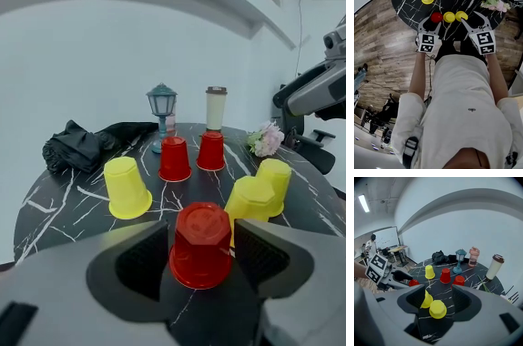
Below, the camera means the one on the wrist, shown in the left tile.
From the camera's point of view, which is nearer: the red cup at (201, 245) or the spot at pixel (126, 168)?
The red cup at (201, 245).
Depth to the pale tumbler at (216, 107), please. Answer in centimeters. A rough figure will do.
49 cm.
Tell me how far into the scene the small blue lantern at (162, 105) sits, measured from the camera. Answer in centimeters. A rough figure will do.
33 cm.
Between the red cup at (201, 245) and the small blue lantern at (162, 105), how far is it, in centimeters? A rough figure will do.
33 cm.
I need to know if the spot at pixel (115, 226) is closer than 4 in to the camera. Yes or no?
No.
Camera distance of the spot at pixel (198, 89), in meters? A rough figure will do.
0.71 m.
